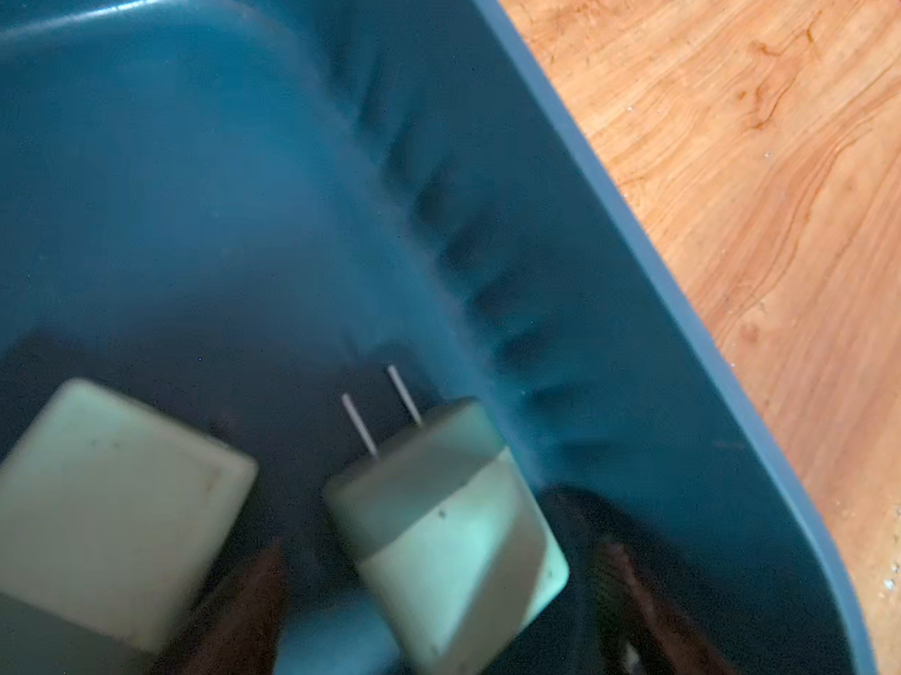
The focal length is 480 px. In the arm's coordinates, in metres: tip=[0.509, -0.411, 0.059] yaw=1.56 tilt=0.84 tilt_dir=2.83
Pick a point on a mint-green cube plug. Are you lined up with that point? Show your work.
Mint-green cube plug: pixel (454, 533)
Going straight down, the gripper lands at: (428, 562)
Gap right in the image ≈ 0.006 m
Gap up in the image ≈ 0.005 m
Image right, in the arm's axes = (cos(yaw), sin(yaw)) = (cos(1.56), sin(1.56)) = (0.011, 1.000)
Image up, in the arm's axes = (-sin(yaw), cos(yaw)) = (-1.000, 0.011)
Move = gap right · image right + gap up · image up = 0.006 · (0.011, 1.000) + 0.005 · (-1.000, 0.011) = (-0.005, 0.006) m
Goal = tip + move = (0.509, -0.411) + (-0.005, 0.006) = (0.504, -0.405) m
Distance to move = √((-0.005)² + 0.006²) = 0.008 m
Lined up (within 0.02 m)? 0.008 < 0.02, so yes
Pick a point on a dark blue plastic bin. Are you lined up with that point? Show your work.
Dark blue plastic bin: pixel (409, 141)
Going straight down, the gripper lands at: (428, 562)
Gap right in the image ≈ -0.003 m
Gap up in the image ≈ 0.100 m
Image right, in the arm's axes = (cos(yaw), sin(yaw)) = (cos(1.56), sin(1.56)) = (0.011, 1.000)
Image up, in the arm's axes = (-sin(yaw), cos(yaw)) = (-1.000, 0.011)
Move = gap right · image right + gap up · image up = -0.003 · (0.011, 1.000) + 0.100 · (-1.000, 0.011) = (-0.100, -0.002) m
Goal = tip + move = (0.509, -0.411) + (-0.100, -0.002) = (0.409, -0.413) m
Distance to move = √((-0.100)² + (-0.002)²) = 0.100 m
Lined up (within 0.02 m)? 0.100 ≥ 0.02, so no
